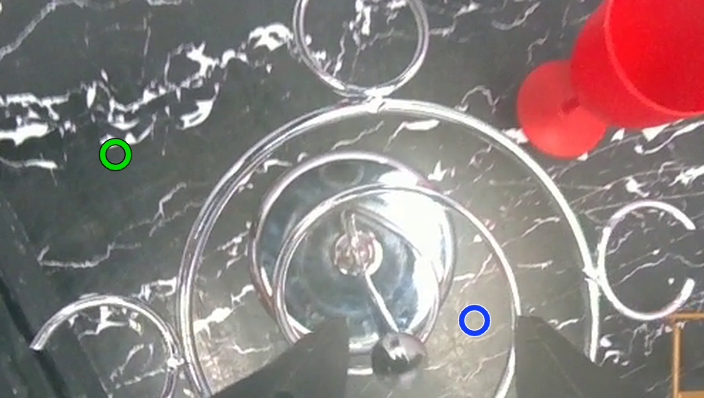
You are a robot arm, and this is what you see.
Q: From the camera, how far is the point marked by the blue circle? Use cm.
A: 45.1 centimetres
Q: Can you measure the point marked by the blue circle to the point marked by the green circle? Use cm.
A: 27.8 centimetres
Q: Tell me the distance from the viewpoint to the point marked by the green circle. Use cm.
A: 44.8 centimetres
